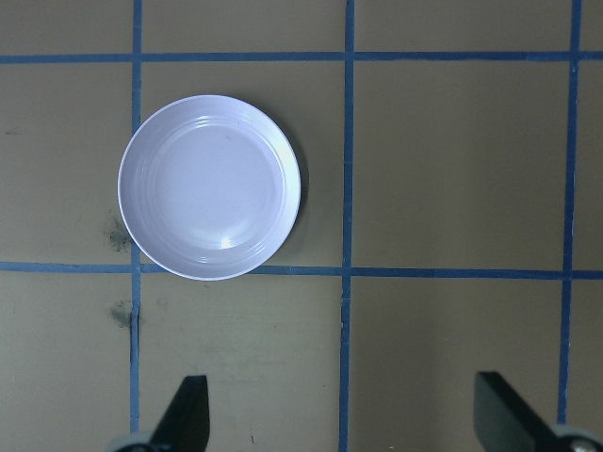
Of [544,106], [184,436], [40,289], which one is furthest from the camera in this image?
[40,289]

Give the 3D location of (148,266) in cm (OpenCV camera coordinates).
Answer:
(-17.9, 4.8, 49.2)

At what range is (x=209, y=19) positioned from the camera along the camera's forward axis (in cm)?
48.4

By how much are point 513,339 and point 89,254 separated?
482mm

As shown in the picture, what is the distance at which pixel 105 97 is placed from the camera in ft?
1.611

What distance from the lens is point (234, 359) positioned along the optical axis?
0.489 m

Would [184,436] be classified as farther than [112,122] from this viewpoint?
No

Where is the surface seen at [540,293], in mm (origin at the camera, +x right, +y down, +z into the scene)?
(253, 76, 471)

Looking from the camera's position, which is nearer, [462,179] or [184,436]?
[184,436]

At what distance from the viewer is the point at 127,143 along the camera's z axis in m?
0.491

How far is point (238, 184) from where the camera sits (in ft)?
1.579

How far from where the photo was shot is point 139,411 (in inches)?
19.51

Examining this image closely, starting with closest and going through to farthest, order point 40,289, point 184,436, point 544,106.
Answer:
point 184,436 → point 544,106 → point 40,289

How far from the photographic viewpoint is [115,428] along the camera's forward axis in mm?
497

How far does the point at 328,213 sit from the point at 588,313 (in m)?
0.301

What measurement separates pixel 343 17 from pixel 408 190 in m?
0.203

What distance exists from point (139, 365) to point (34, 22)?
411 millimetres

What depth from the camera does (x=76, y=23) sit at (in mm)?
491

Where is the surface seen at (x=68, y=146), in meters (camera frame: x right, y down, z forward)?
(-0.271, -0.088, 0.494)

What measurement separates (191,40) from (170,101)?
2.84 inches

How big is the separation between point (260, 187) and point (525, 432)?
0.396 m

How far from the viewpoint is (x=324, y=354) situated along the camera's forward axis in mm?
484
